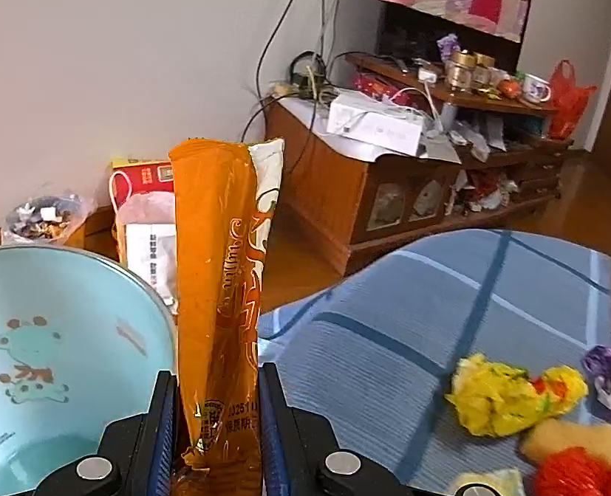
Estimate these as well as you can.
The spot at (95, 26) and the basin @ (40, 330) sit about 101.7 cm from each other.
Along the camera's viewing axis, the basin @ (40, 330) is 32.9 cm out.
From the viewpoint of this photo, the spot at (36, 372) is 34.7 cm away.
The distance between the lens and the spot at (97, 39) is 104.7 cm.
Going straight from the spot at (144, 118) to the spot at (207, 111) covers 20.5 cm.
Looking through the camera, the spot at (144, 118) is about 124.8 cm away.
